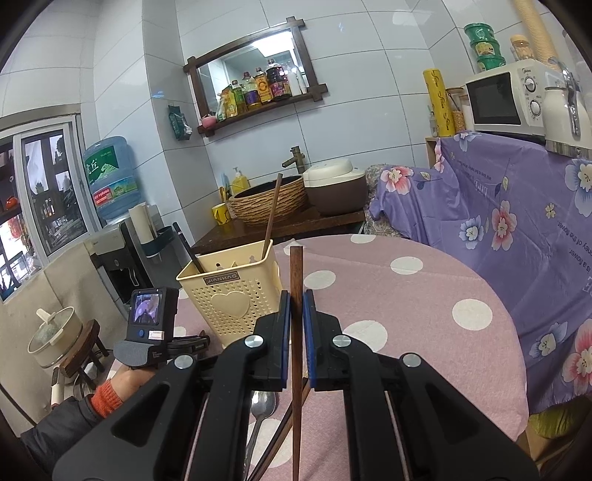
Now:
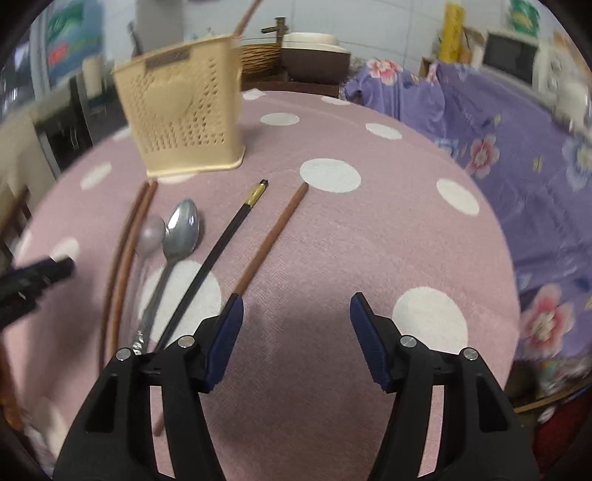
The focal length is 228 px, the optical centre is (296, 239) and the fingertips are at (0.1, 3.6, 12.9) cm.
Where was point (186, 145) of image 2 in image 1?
[251, 330]
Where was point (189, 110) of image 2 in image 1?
[249, 312]
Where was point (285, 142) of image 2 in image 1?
[327, 309]
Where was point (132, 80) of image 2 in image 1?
[196, 289]
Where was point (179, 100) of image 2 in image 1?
[240, 305]
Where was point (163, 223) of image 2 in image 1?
[249, 398]
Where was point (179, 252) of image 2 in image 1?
[263, 414]
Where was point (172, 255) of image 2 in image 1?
[259, 415]
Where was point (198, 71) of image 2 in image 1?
[248, 286]
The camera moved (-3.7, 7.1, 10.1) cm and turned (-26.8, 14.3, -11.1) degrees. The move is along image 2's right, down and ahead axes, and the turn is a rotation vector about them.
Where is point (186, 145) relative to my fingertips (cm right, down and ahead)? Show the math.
In image 1: (251, 330)
Lens distortion: too large to triangulate
Depth by eye ≈ 22.5 cm
Right of the camera ≈ -12.6 cm
Down from the camera ≈ -10.8 cm
Offset = (right, down, depth) - fingertips = (-12.6, -10.8, 22.5) - (0.1, 3.6, 12.9) = (-12.7, -14.4, 9.6) cm
If I closed now, would that point be between the fingertips? no
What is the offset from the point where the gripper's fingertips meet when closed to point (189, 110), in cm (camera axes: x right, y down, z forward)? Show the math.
In image 1: (249, 312)
Lens distortion: too large to triangulate
Depth by eye ≈ 19.1 cm
Right of the camera ≈ -11.1 cm
Down from the camera ≈ -13.4 cm
Offset = (right, down, depth) - fingertips = (-11.1, -13.4, 19.1) - (0.1, 3.6, 12.9) = (-11.2, -17.0, 6.2) cm
If I closed now, would that point be between the fingertips? no
